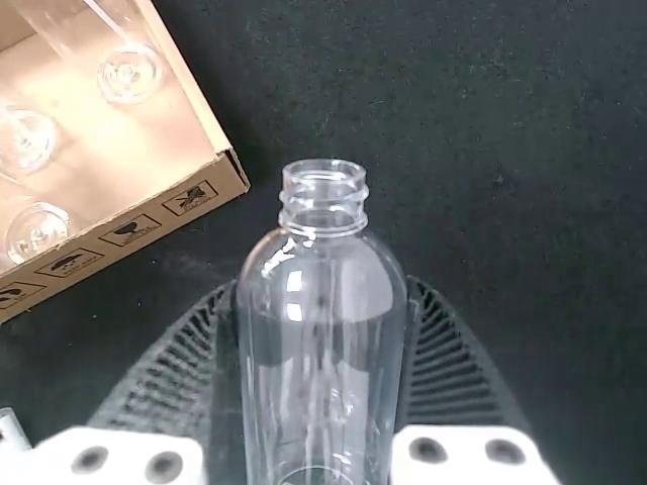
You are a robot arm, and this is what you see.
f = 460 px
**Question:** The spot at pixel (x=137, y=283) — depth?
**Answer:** approx. 0.238m

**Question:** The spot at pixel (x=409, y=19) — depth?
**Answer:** approx. 0.258m

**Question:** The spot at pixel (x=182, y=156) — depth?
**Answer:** approx. 0.251m

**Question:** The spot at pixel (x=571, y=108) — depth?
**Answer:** approx. 0.239m

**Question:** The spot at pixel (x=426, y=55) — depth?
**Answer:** approx. 0.253m

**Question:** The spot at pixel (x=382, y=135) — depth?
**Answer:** approx. 0.245m

